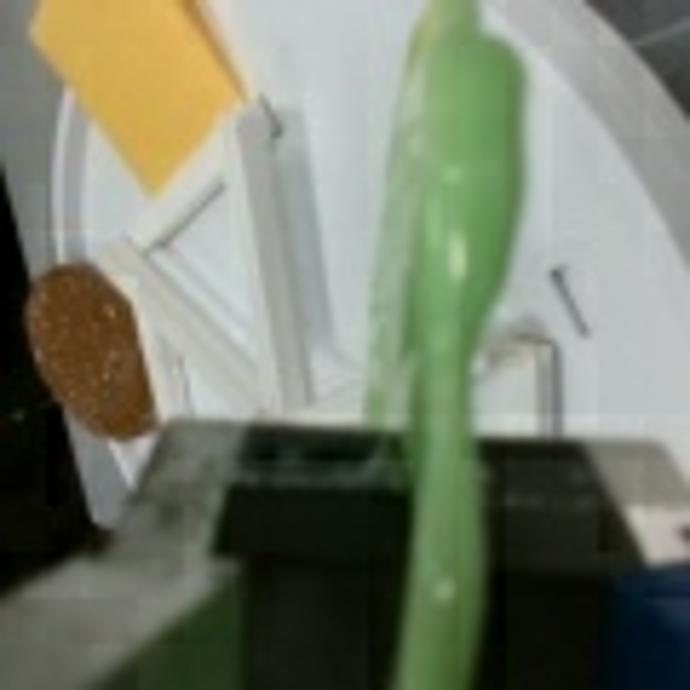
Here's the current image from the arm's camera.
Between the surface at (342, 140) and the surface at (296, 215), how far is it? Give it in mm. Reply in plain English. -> The Euclidean distance from the surface at (296, 215) to the surface at (342, 140) measures 27 mm.
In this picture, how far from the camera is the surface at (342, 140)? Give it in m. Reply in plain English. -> The depth of the surface at (342, 140) is 0.217 m.
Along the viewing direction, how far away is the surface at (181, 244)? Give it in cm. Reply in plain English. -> The surface at (181, 244) appears at a camera distance of 28.8 cm.
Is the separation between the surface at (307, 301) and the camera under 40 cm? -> yes
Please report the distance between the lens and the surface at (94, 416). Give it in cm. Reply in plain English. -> The surface at (94, 416) is at a depth of 35.5 cm.
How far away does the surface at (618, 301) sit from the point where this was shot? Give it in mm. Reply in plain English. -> The distance from the camera to the surface at (618, 301) is 179 mm.
